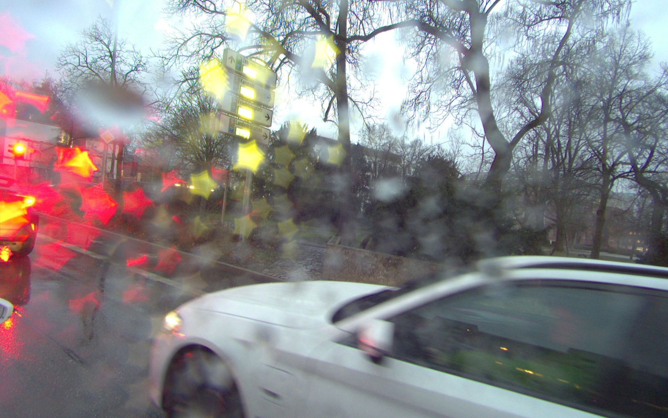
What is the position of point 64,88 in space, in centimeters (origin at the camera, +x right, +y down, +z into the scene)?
(-1196, -552, 1514)

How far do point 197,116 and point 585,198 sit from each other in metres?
29.5

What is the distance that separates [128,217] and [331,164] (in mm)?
30576

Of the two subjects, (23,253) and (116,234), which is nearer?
(23,253)

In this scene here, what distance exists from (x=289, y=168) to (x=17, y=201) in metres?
26.4

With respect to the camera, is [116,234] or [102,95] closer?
[116,234]

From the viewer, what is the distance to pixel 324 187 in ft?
115

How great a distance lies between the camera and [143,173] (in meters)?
14.7

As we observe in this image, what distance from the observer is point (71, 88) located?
1540cm

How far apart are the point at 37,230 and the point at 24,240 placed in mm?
273

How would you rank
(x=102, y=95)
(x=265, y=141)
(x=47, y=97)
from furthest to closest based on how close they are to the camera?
1. (x=102, y=95)
2. (x=47, y=97)
3. (x=265, y=141)

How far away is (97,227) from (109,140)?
12.0ft

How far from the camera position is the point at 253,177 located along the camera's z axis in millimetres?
31192

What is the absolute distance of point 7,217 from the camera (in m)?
5.98

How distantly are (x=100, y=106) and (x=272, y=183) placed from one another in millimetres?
19001

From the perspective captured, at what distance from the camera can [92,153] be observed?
44.9 ft

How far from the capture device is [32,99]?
1227cm

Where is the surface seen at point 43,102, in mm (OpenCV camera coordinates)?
(-10687, -4084, 12562)

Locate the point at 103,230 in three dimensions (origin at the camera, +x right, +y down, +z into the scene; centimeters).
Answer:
(-812, 39, 1202)

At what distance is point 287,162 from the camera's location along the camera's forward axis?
30.4m

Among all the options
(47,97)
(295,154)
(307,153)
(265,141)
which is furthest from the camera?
(307,153)

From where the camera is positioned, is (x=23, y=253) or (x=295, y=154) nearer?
(x=23, y=253)

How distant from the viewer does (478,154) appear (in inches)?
431
